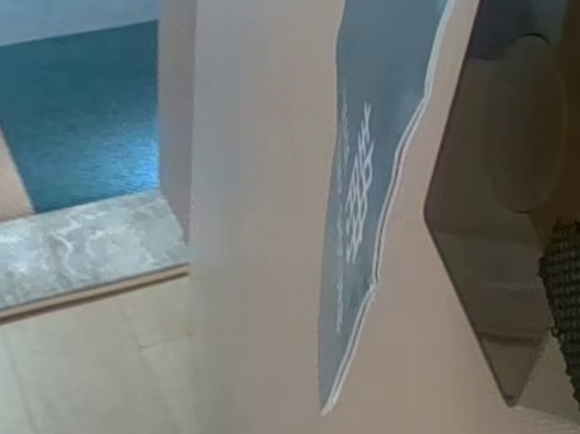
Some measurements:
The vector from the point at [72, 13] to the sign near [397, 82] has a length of 7.3 feet.
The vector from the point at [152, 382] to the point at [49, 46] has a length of 3.7 feet.
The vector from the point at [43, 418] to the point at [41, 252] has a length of 1.2 feet.
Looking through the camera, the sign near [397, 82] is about 0.4 feet away.
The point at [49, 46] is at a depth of 6.7 feet.
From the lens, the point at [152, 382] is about 4.1 feet away.
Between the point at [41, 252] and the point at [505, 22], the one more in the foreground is the point at [505, 22].
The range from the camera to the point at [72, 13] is 7.2 feet.
